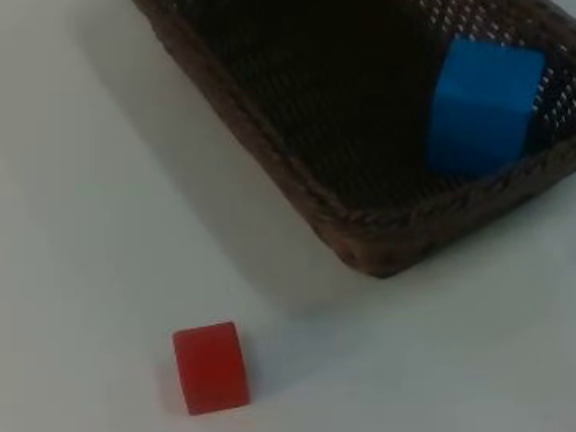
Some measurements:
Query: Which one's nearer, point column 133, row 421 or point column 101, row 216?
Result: Point column 133, row 421
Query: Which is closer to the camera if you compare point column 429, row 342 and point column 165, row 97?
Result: Point column 429, row 342
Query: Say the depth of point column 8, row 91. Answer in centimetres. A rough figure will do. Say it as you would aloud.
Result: Sixty-one centimetres
